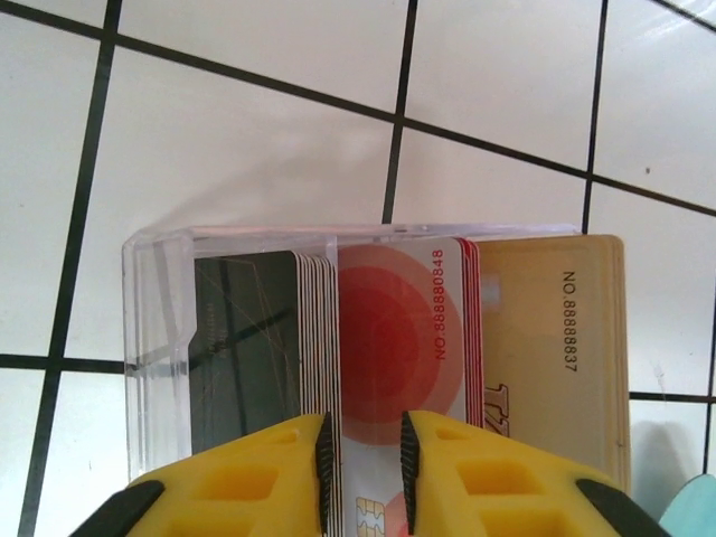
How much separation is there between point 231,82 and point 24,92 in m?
0.059

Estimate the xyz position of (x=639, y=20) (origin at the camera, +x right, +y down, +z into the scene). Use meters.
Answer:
(0.141, -0.126, 0.219)

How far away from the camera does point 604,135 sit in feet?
0.685

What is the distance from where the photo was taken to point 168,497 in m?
0.060

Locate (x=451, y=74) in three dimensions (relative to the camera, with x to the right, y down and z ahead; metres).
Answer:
(0.038, -0.081, 0.178)

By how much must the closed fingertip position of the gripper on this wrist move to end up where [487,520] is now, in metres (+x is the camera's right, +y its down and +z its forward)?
(0.014, -0.003, -0.038)

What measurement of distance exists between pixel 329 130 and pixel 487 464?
12.6 cm

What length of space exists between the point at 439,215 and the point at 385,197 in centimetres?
2.4

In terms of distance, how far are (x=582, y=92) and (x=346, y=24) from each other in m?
0.117

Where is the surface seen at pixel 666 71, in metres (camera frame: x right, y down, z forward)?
(0.159, -0.104, 0.225)

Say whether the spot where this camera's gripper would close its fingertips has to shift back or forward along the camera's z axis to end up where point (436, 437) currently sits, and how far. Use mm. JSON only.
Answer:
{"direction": "back", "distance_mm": 17}

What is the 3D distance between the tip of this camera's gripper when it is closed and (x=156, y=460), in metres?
0.082

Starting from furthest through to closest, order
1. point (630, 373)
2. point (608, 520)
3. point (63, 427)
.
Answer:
point (630, 373), point (63, 427), point (608, 520)

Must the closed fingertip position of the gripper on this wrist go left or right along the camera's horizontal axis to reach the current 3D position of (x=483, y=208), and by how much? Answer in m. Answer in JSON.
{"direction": "right", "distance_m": 0.050}

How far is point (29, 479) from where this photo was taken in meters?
0.126

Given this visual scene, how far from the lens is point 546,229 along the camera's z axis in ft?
0.639

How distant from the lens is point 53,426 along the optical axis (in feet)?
0.420

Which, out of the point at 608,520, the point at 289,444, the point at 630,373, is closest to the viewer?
the point at 608,520

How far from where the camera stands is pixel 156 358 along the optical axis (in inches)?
5.44

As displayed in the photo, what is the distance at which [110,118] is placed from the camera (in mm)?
134

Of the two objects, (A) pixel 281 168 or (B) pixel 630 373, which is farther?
(B) pixel 630 373

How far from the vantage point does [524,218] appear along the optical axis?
7.50 inches

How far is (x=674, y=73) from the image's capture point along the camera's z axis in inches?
8.96

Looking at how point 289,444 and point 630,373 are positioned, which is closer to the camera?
point 289,444

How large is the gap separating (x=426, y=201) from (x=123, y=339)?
4.59 inches

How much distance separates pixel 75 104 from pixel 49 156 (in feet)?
0.057
